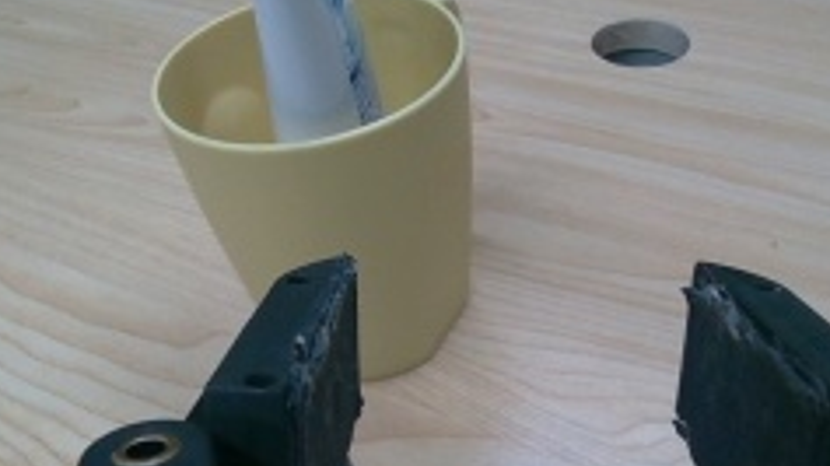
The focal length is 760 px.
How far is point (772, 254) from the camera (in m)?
0.279
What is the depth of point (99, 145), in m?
0.372
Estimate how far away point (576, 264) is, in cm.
28.4
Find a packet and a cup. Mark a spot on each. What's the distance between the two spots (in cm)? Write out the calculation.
Packet: pixel (316, 57), depth ≈ 17.2 cm
Cup: pixel (362, 194), depth ≈ 19.1 cm
Offset in the image plane ≈ 2.9 cm
Depth offset = 19.1 - 17.2 = 1.9 cm
Straight-line distance = √(offset in the image plane² + depth offset²) = √(2.9² + 1.9²) = 3.5 cm
